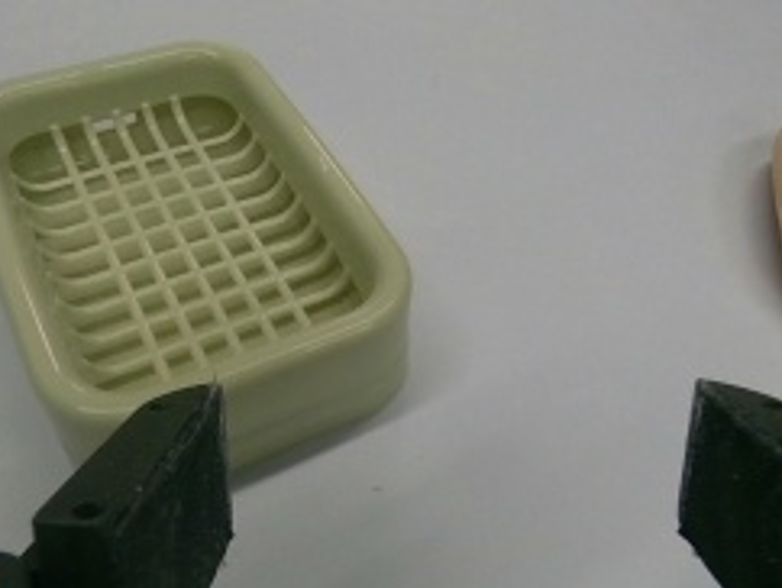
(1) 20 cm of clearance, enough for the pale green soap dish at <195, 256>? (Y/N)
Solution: Y
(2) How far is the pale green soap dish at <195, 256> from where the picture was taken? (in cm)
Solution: 18.1 cm
